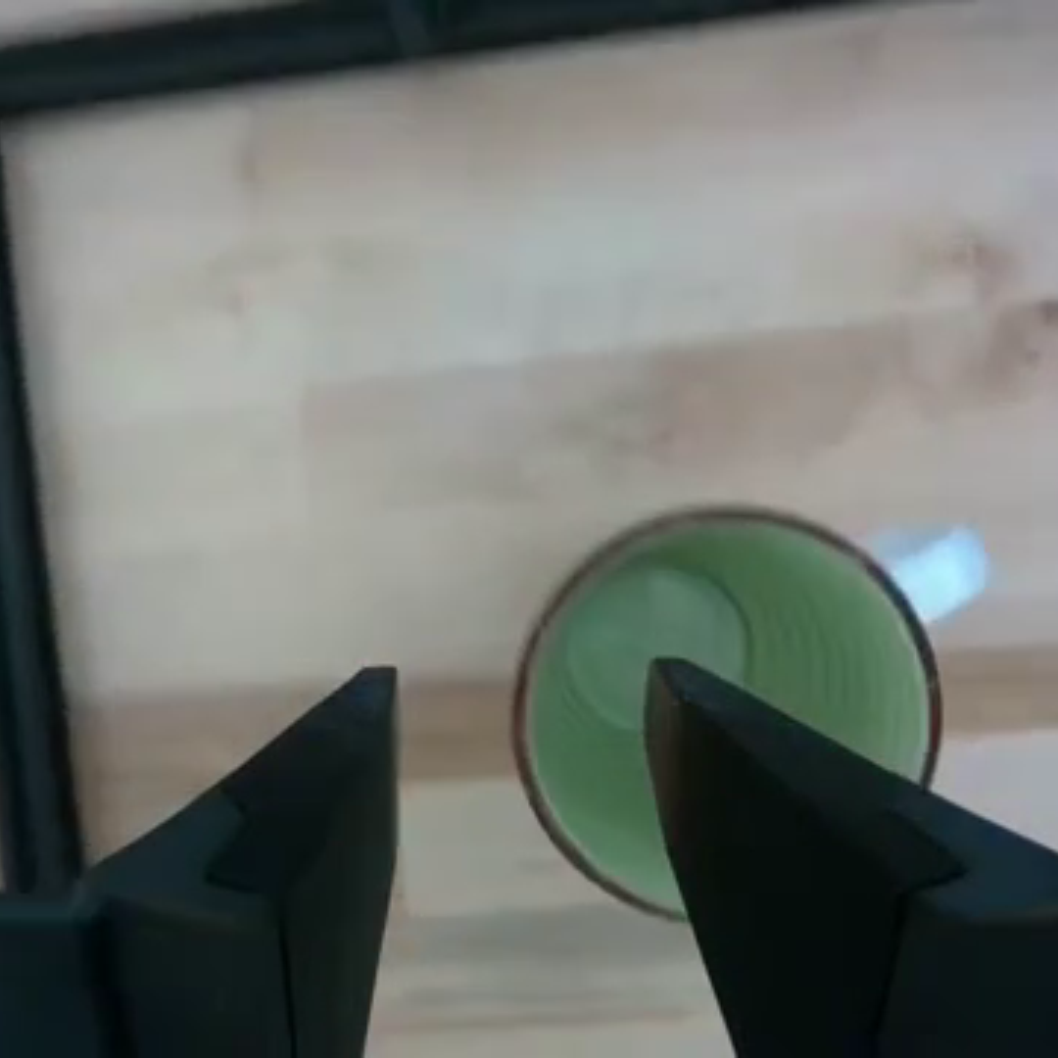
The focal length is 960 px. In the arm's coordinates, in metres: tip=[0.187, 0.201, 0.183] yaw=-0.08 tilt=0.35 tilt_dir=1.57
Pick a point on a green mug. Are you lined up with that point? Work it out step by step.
Green mug: pixel (847, 601)
Going straight down, the gripper lands at: (483, 599)
Error right in the image ≈ 0.078 m
Error up in the image ≈ 0.005 m
Image right, in the arm's axes = (cos(yaw), sin(yaw)) = (cos(-0.08), sin(-0.08)) = (0.997, -0.080)
Image up, in the arm's axes = (-sin(yaw), cos(yaw)) = (0.080, 0.997)
Move = error right × image right + error up × image up = 0.078 × (0.997, -0.080) + 0.005 × (0.080, 0.997) = (0.078, -0.001) m
Goal = tip + move = (0.187, 0.201) + (0.078, -0.001) = (0.265, 0.200) m
Length of the move = √(0.078² + (-0.001)²) = 0.078 m
Lined up (within 0.02 m)? 0.078 ≥ 0.02, so no
